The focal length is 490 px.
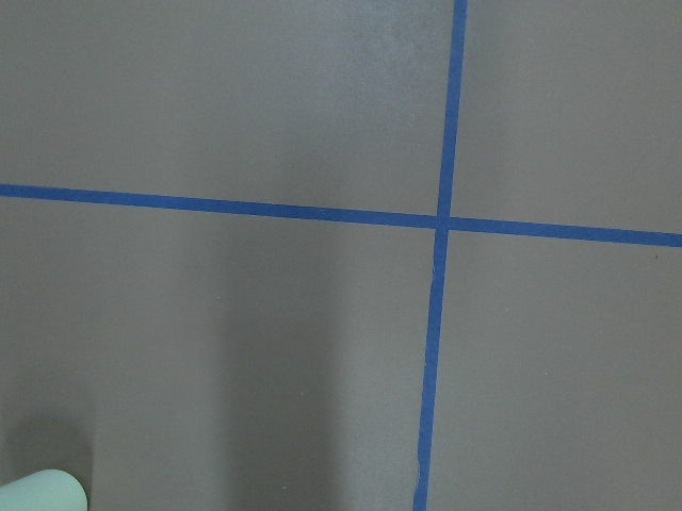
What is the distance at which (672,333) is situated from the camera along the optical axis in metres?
0.369

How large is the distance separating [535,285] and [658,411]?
5.14 inches

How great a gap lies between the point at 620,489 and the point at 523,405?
0.312 ft

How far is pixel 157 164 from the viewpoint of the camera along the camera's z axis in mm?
395

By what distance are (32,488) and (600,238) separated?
455 millimetres

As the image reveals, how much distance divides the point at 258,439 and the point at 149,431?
0.087m

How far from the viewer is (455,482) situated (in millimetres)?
375

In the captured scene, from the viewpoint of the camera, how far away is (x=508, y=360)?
0.375 metres

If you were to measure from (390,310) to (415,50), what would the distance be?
8.03 inches

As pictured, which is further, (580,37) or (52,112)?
(52,112)

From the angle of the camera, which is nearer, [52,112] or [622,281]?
[622,281]

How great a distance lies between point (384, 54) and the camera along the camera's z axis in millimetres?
385

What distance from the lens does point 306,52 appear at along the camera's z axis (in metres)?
0.389

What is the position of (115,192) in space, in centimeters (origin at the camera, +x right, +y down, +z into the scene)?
(-18.2, -5.0, 39.6)

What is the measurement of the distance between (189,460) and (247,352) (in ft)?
0.318

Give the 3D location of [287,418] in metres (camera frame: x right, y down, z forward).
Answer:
(-0.042, 0.129, 0.384)

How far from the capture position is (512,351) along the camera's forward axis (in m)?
0.375

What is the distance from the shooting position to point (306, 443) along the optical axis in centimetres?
38.2

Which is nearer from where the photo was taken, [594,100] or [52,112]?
[594,100]

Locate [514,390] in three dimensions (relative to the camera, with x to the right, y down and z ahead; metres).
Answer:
(0.132, 0.104, 0.374)

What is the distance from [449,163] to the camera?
0.381 m
